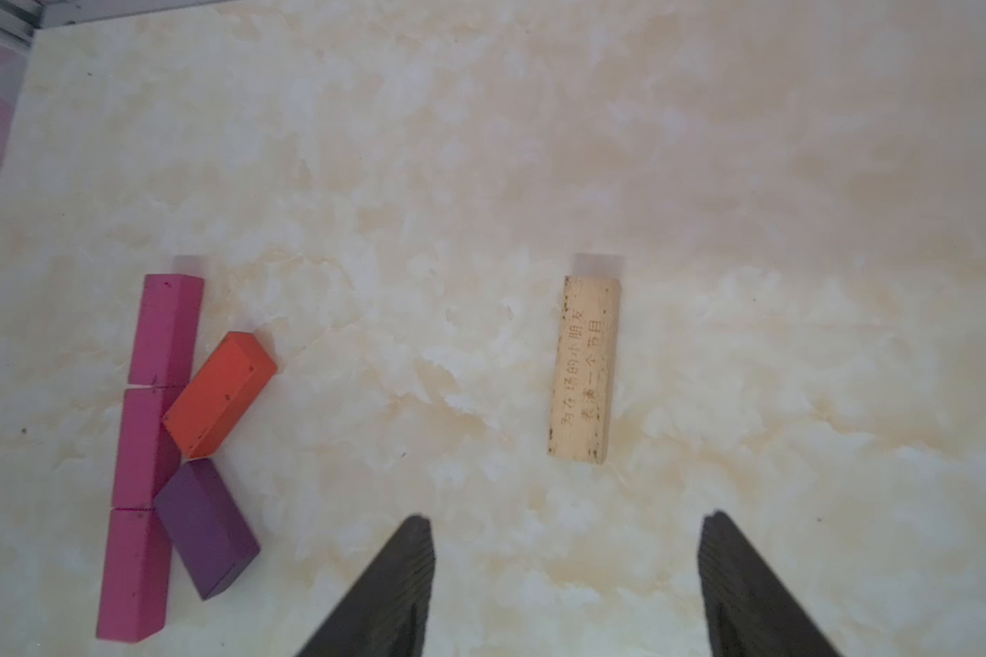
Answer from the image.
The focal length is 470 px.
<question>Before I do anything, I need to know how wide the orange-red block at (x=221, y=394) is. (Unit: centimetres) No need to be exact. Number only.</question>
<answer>3</answer>
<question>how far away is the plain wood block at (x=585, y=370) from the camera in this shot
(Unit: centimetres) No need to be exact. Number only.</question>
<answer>21</answer>
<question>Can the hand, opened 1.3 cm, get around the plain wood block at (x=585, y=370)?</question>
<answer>no</answer>
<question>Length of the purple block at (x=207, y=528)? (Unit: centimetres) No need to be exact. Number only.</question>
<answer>6</answer>
